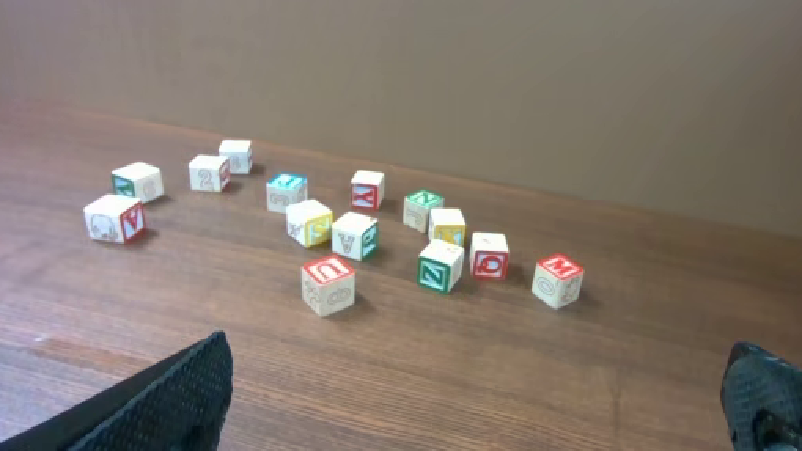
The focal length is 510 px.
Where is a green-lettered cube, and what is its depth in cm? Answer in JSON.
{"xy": [439, 266], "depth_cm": 42.1}
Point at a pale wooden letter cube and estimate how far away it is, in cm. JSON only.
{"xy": [327, 274], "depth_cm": 38.2}
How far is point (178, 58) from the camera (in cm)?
64.9
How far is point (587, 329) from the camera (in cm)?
40.9
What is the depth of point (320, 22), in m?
0.602
